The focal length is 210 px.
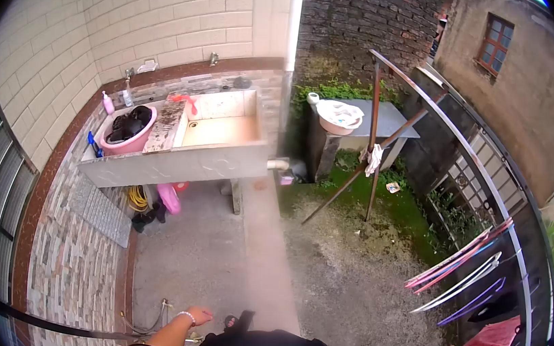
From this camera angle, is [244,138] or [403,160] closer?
[244,138]

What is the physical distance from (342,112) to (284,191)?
0.82 meters

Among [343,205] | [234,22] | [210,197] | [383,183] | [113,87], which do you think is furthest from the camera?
[383,183]

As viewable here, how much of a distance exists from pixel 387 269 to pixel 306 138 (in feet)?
5.06

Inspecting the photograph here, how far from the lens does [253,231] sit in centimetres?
151.0

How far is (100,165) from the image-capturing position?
2.691ft

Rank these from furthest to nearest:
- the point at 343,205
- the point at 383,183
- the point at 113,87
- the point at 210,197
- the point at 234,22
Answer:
the point at 383,183
the point at 343,205
the point at 210,197
the point at 113,87
the point at 234,22

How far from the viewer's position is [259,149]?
3.252ft

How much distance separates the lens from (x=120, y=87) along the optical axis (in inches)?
42.67

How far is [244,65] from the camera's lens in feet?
3.94

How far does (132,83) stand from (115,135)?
1.350 ft

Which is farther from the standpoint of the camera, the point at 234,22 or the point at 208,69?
the point at 208,69

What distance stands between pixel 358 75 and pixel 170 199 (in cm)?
184.5

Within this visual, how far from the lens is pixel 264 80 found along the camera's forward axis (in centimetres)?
127.7

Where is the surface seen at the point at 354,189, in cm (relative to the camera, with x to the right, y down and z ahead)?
(79.1, 16.1, 202.8)

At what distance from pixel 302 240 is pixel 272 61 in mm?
1310

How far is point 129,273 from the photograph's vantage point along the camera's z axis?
999 millimetres

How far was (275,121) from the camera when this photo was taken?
1.54 m

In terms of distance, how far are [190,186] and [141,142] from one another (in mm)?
767

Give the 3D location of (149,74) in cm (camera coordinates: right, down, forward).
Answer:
(-82.5, -64.6, 106.0)

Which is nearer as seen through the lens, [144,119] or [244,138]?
[144,119]

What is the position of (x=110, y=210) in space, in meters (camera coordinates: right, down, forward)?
(-1.066, 0.233, 1.007)

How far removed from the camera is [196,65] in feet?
3.69
